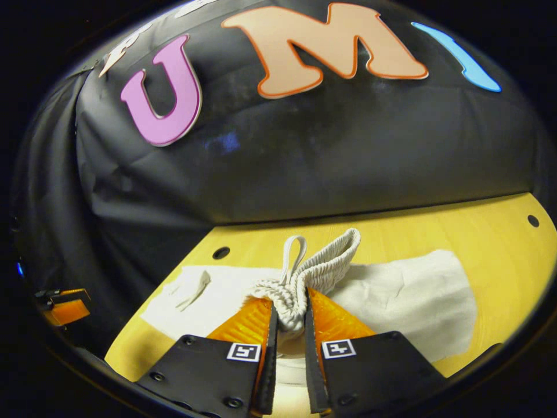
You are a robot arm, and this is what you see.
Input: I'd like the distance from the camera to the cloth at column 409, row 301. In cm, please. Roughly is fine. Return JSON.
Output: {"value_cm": 17}
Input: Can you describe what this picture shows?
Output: A gripper with black and orange fingers pinches pale ribbed fabric above a light wooden table, with a black backdrop and large coloured letters behind it.
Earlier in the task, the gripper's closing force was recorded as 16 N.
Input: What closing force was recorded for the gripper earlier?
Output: The recorded closing force was 16 N.
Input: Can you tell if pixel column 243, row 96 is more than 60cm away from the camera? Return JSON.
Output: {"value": false}
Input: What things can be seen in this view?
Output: Gripper, pale fabric, table, dark backdrop, colourful letters
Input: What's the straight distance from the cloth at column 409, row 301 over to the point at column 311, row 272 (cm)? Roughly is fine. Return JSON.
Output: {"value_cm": 16}
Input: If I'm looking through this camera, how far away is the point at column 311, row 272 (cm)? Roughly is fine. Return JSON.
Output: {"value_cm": 15}
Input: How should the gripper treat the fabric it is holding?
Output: Grip firmly and lift slowly
